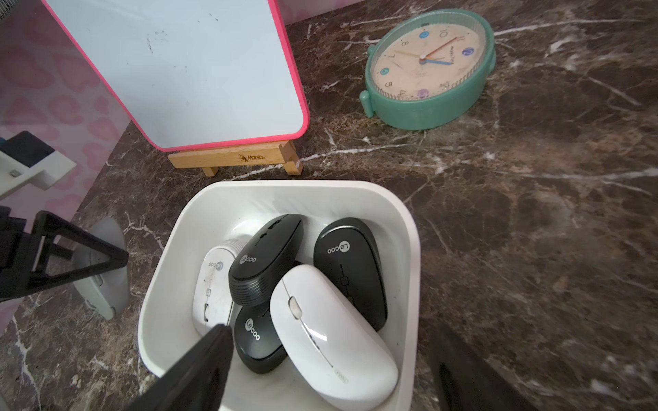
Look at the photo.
The depth of point 79,204 is fifty-four centimetres.
The image puts point 344,309 at a depth of seventeen centimetres.
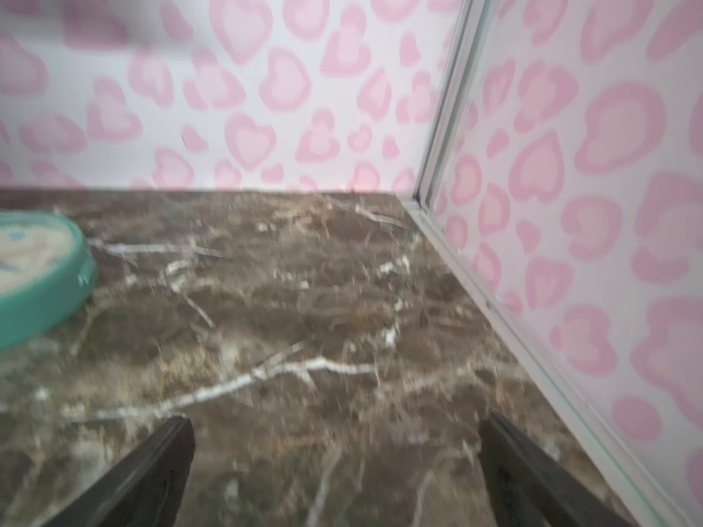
The depth of point 228,399 is nineteen centimetres.
The image puts point 166,505 at a depth of eight centimetres.
